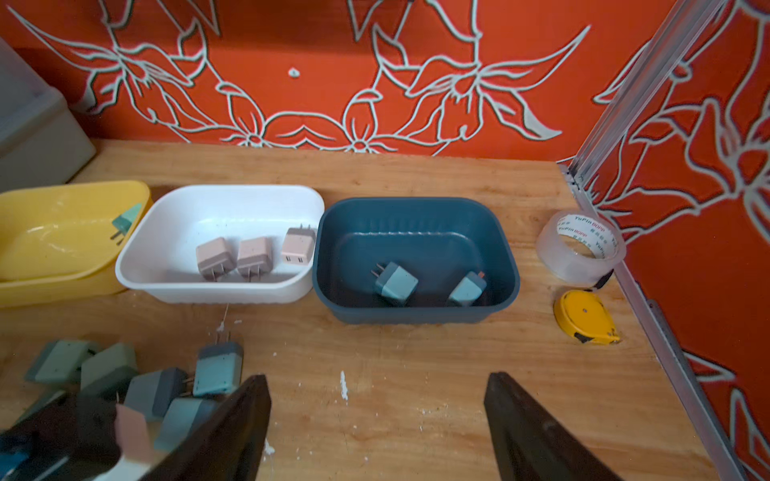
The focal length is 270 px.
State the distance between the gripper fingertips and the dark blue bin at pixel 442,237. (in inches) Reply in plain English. The gap is 14.0 inches.
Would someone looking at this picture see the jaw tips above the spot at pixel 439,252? No.
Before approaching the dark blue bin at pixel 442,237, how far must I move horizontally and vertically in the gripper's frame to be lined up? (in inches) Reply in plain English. It's 4.0 inches right and 4.3 inches down in the gripper's frame.
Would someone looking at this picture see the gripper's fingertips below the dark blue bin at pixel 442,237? Yes.
